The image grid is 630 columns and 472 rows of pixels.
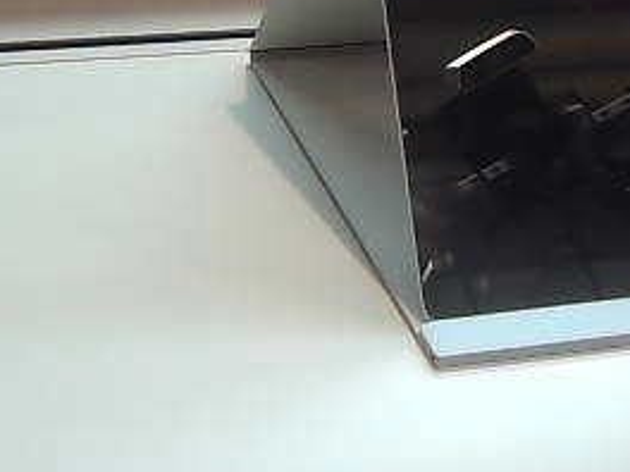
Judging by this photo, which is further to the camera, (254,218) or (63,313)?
(254,218)

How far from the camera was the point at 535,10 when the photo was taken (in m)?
0.406

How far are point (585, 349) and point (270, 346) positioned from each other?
107 mm

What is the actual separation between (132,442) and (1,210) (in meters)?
0.150

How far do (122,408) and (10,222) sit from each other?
0.123 meters

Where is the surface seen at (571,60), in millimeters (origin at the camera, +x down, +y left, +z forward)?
(-65, -94, 409)

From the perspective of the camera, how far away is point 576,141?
408 millimetres

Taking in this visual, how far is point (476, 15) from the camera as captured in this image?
39.8 centimetres

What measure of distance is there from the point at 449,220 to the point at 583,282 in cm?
5.4

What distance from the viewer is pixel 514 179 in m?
0.399

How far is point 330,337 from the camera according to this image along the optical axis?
0.382 meters

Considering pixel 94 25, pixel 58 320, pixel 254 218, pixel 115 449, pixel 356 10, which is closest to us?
pixel 115 449

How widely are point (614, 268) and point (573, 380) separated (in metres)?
0.055

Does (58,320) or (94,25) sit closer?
(58,320)

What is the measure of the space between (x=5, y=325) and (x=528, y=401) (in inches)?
6.97

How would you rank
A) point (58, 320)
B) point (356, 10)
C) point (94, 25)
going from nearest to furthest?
point (58, 320) < point (356, 10) < point (94, 25)

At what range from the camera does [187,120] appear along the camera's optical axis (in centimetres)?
51.9

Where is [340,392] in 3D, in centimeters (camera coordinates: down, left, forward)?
(5.0, -0.8, 35.8)

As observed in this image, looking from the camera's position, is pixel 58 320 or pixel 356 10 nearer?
pixel 58 320

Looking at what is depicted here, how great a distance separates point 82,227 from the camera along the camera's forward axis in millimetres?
430

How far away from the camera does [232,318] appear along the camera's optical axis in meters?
0.387

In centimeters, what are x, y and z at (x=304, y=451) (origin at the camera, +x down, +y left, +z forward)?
(6.5, 0.4, 33.4)

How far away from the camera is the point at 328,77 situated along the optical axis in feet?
1.860
